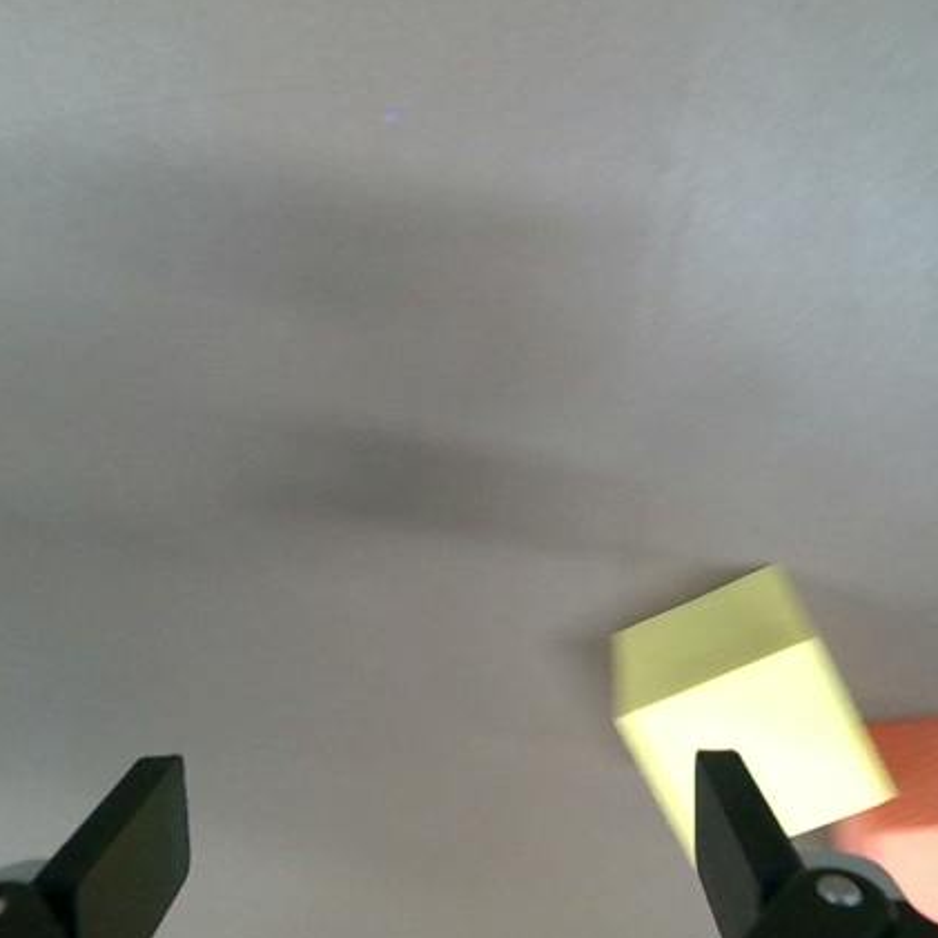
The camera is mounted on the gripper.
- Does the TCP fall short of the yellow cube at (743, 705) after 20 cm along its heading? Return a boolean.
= False
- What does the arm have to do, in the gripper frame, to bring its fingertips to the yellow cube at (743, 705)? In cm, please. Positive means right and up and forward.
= [+9, -3, +10]
